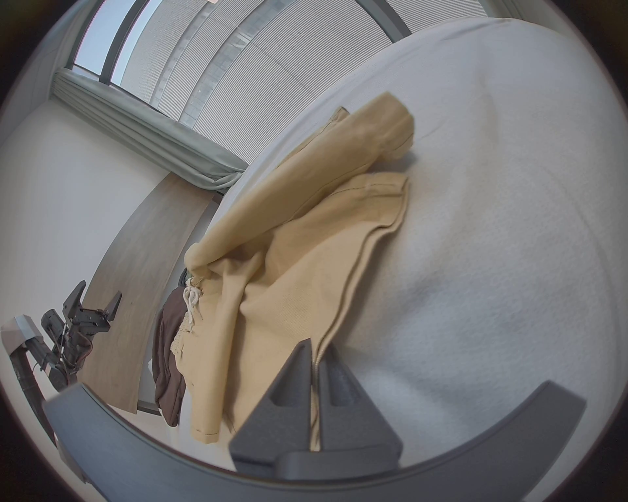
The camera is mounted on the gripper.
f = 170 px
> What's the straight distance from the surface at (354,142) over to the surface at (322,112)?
My estimate is 36.3 cm.
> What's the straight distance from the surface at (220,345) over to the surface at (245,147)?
My estimate is 130.9 cm.
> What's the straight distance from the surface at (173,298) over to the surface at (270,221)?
My estimate is 48.7 cm.
